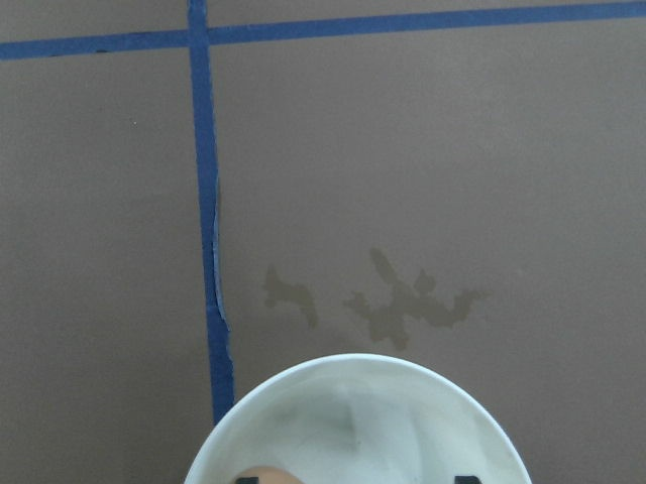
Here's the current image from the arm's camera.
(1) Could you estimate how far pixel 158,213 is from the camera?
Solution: ~21.6 centimeters.
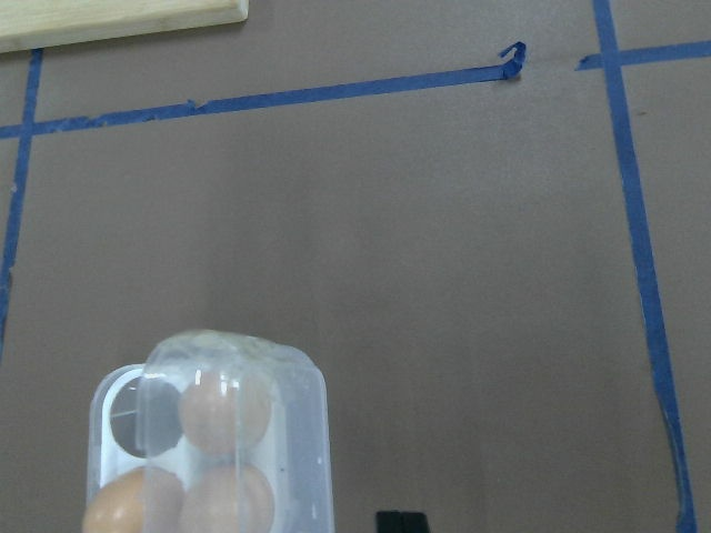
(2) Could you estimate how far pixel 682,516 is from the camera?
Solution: ~25.1 centimeters.
